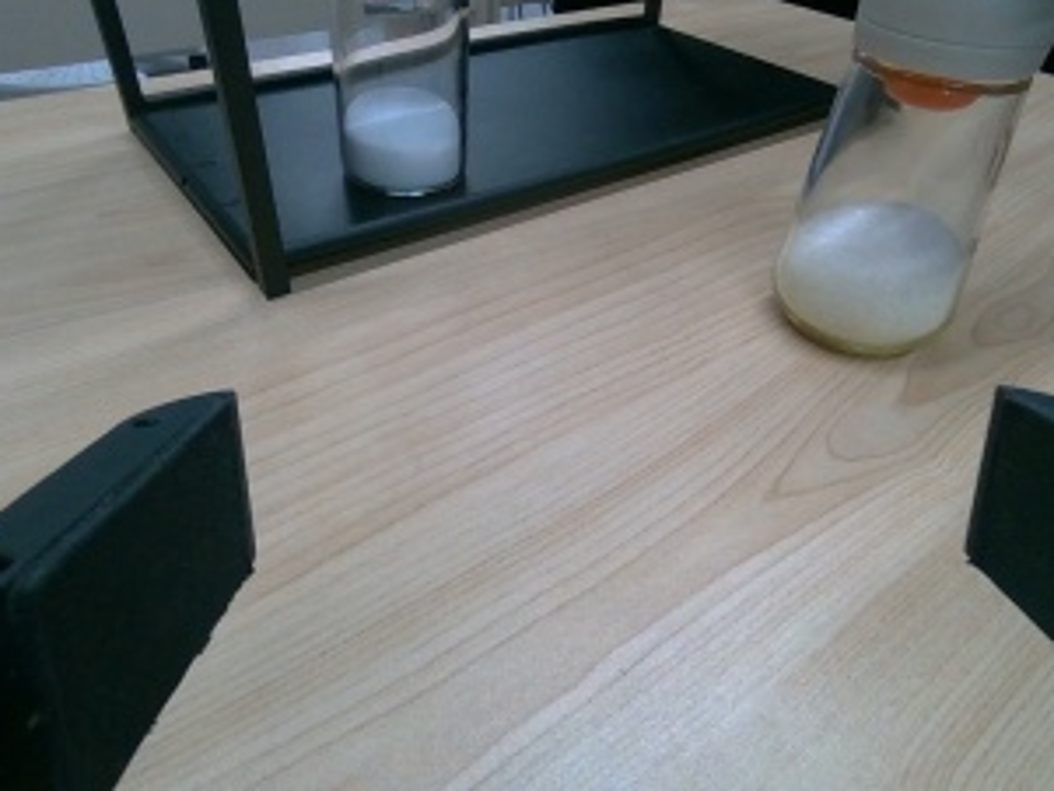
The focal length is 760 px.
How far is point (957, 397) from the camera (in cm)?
27.0
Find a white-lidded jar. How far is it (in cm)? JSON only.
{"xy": [891, 215], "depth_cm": 25.9}
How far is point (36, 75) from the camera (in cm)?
142.0
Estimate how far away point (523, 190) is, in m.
0.36
